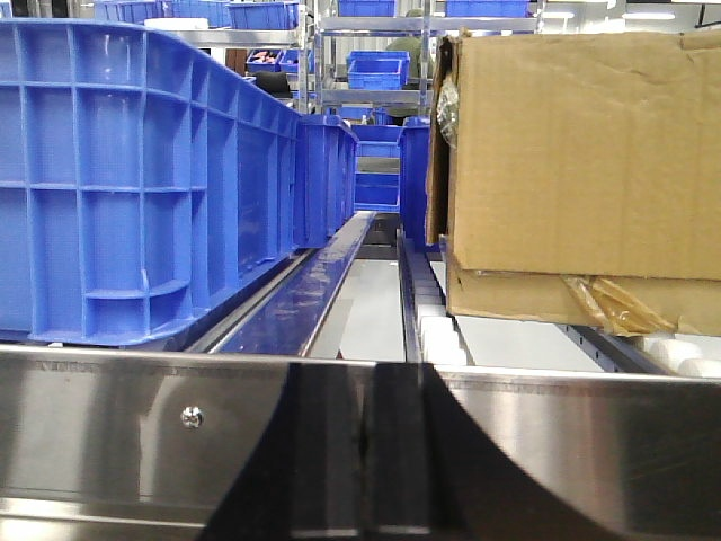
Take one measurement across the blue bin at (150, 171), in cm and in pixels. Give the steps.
Physical size ≈ 15.5 cm
Opposite edges: (150, 29), (150, 340)
Size in pixels = 340 − 29 = 311 px
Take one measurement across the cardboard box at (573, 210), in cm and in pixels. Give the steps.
Physical size ≈ 18.8 cm
Opposite edges: (573, 35), (573, 322)
Size in pixels = 322 − 35 = 287 px
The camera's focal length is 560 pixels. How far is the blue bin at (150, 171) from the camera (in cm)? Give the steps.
Depth = focal length × physical size / size in pixels = 560 × 15.5 / 311 = 27.9 cm
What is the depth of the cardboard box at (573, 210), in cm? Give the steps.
Depth = focal length × physical size / size in pixels = 560 × 18.8 / 287 = 36.7 cm
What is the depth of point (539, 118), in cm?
36.6
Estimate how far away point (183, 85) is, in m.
0.309
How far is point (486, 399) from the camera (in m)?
0.237
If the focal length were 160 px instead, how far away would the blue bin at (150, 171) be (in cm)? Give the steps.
Depth = focal length × physical size / size in pixels = 160 × 15.5 / 311 = 8.0 cm
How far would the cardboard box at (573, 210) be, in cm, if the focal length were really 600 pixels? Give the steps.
Depth = focal length × physical size / size in pixels = 600 × 18.8 / 287 = 39.3 cm
